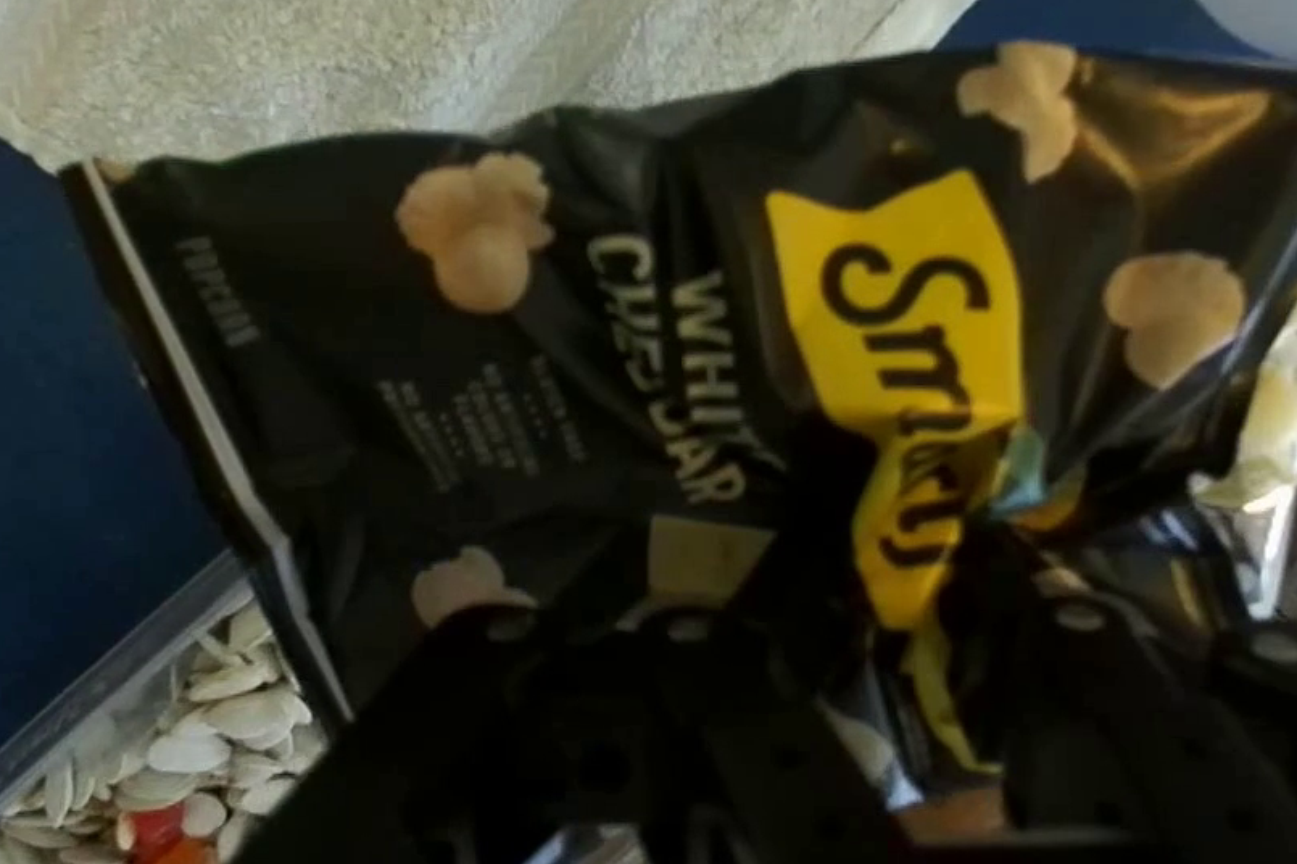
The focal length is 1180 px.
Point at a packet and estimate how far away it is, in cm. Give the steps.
Location: (867, 300)
Opposite edges: (213, 506), (1255, 369)
Apparent size = sqrt((1255 - 213)**2 + (506 - 369)**2) = 1051 px
Actual size ~ 11.8 cm
Depth = focal length * actual size / apparent size = 1180 * 11.8 / 1051 = 13.2 cm
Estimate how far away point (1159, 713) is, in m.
0.103
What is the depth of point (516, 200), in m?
0.127
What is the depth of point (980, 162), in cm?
12.4
